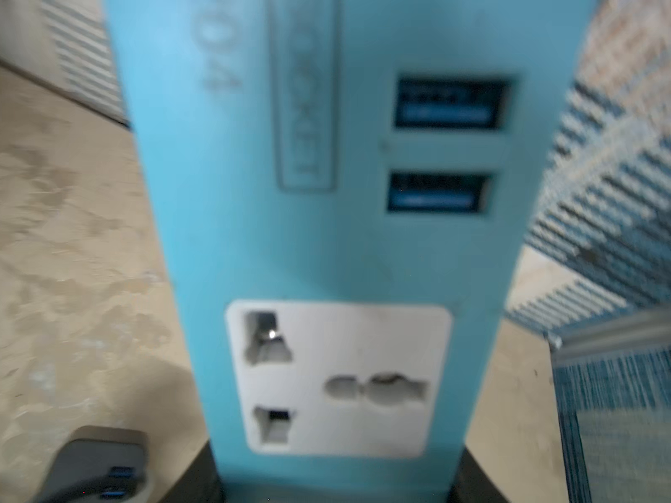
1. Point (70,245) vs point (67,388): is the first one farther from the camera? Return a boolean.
True
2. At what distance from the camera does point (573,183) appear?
26.7 cm
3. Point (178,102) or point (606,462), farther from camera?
Point (606,462)
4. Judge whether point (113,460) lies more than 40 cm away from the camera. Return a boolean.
False
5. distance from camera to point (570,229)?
30.4 cm
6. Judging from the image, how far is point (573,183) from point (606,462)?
33.3 cm
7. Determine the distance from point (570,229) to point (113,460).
43.5 cm
